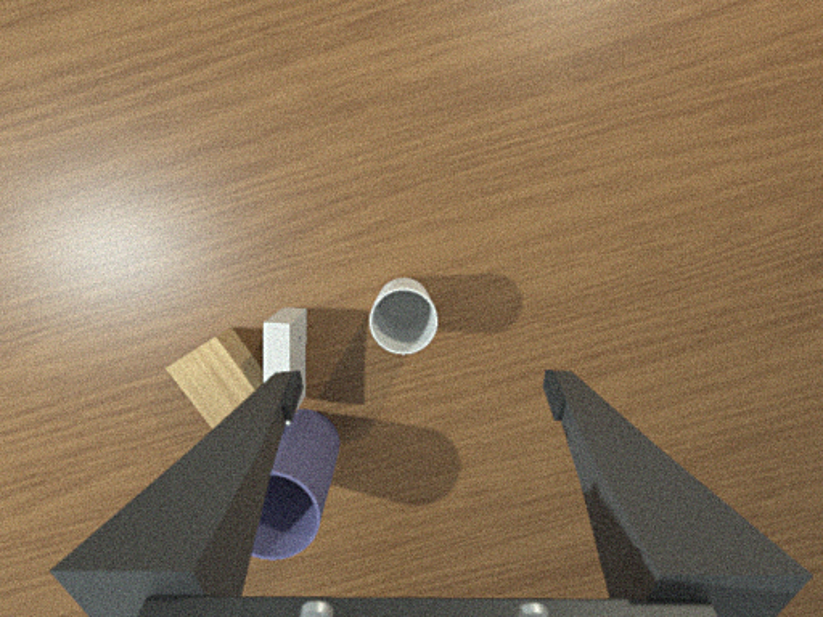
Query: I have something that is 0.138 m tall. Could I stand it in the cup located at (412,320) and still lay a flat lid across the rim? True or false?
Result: False
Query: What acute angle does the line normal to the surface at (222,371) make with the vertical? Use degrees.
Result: 0
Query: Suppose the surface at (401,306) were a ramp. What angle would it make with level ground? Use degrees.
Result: 0
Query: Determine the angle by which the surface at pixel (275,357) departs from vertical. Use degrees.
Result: 90
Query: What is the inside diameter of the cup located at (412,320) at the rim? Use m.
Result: 0.048
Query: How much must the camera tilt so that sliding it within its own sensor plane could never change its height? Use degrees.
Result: 12
